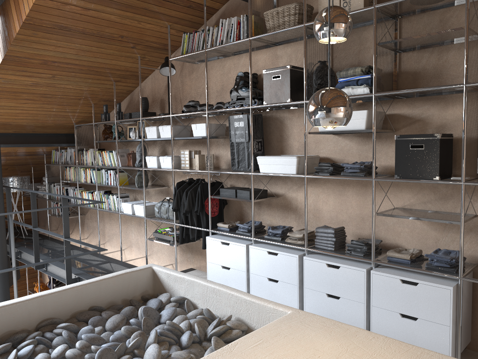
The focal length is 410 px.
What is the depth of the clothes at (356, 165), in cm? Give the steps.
Endpoints: (341, 165), (372, 165)
Actual span ≈ 23.0 cm
Apparent span = 372 - 341 = 31 px
Distance = focal length × actual span / apparent span = 410 × 23.0 / 31 = 304.2 cm
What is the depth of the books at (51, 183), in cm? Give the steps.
Endpoints: (43, 183), (59, 183)
Actual span ≈ 27.0 cm
Apparent span = 59 - 43 = 16 px
Distance = focal length × actual span / apparent span = 410 × 27.0 / 16 = 691.9 cm
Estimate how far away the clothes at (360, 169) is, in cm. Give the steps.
Endpoints: (343, 170), (376, 169)
Actual span ≈ 24.6 cm
Apparent span = √((376 - 343)² + (170 - 169)²) = 33 px
Distance = focal length × actual span / apparent span = 410 × 24.6 / 33 = 305.6 cm
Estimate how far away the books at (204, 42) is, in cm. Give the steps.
Endpoints: (208, 31), (207, 48)
Actual span ≈ 16.7 cm
Apparent span = √((208 - 207)² + (48 - 31)²) = 17 px
Distance = focal length × actual span / apparent span = 410 × 16.7 / 17 = 402.8 cm
